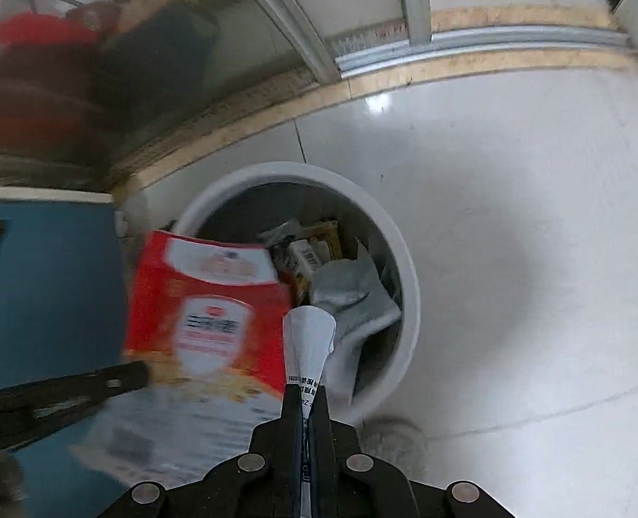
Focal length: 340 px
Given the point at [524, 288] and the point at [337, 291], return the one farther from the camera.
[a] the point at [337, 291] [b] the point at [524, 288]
b
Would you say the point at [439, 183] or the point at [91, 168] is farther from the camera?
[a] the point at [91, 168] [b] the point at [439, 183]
a
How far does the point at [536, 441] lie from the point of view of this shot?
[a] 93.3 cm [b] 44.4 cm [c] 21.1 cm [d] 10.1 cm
b
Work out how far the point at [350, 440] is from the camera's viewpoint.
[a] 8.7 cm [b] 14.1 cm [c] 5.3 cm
a
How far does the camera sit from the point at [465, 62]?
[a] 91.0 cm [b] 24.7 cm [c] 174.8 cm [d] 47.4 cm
d
